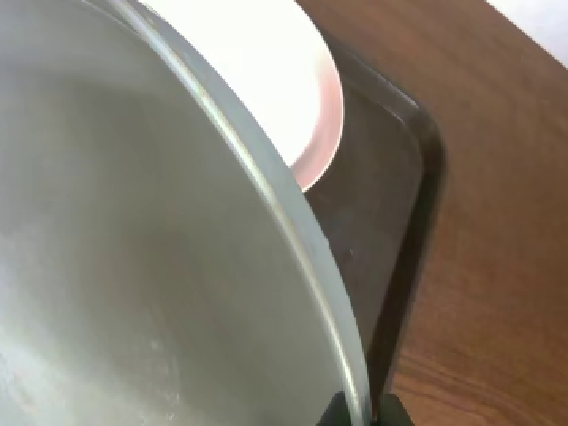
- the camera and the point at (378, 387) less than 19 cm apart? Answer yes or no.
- no
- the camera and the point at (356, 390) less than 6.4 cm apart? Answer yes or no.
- no
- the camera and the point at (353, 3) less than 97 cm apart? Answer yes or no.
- yes
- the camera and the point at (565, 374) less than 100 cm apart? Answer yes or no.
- yes
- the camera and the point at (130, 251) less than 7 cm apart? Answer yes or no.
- no
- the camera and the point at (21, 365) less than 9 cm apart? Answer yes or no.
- no
